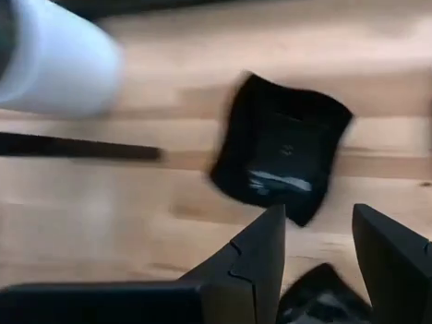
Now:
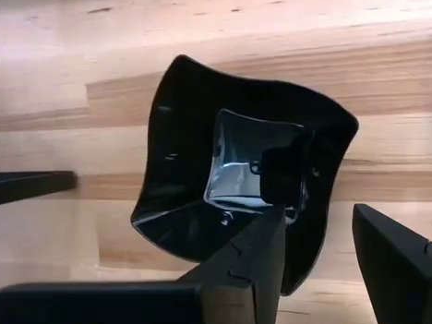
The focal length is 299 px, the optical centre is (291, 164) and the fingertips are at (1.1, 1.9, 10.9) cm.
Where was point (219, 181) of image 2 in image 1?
[262, 159]
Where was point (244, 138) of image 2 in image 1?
[281, 129]
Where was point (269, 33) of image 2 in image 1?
[304, 62]
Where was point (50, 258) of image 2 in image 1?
[138, 210]
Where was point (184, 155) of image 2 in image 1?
[241, 138]
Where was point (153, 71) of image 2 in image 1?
[224, 84]
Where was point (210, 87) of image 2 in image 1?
[265, 94]
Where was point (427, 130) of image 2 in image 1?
[403, 129]
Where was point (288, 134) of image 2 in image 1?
[311, 126]
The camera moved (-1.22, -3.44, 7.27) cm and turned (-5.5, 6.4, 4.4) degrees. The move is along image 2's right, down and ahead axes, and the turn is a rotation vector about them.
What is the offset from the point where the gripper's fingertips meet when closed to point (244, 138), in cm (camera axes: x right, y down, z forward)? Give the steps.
In image 1: (281, 129)
Lens distortion: small
Corrected for the turn = (281, 129) rotated by (5.5, -6.4, -4.4) degrees = (243, 101)
Parallax in y = 101 - 138 = -37 px
Pixels from centre = 101 - 164 = -63 px
Depth = (focal length × move down - pixels from centre × move ahead) / parallax = (299 × (-3.44) - (-63) × 7.27) / (-37) = (-1028.56 - (-458.01)) / (-37) = -570.55 / (-37) = 15.4 cm
Right of the camera = (x - centre x) × depth / focal length = (244 - 291) × 15.4 / 299 = -2.4 cm
Down from the camera = (y - centre y) × depth / focal length = (138 - 164) × 15.4 / 299 = -1.3 cm
From the fingertips = (right, down, depth) - fingertips = (-2.4, -1.3, 15.4) - (1.1, 1.9, 10.9) = (-3.5, -3.2, 4.5) cm
Would the fingertips close on that exact spot? no
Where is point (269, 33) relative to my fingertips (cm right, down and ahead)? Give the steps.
In image 1: (304, 62)
Lens distortion: small, but the point shifts too little to triangulate reliably
Depth ≈ 15.2 cm
Right of the camera = (x - centre x) × depth / focal length = (269 - 291) × 15.2 / 299 = -1.1 cm
Down from the camera = (y - centre y) × depth / focal length = (33 - 164) × 15.2 / 299 = -6.7 cm
From the fingertips = (right, down, depth) - fingertips = (-1.1, -6.7, 15.2) - (1.1, 1.9, 10.9) = (-2.2, -8.6, 4.3) cm
Would the fingertips close on that exact spot? no
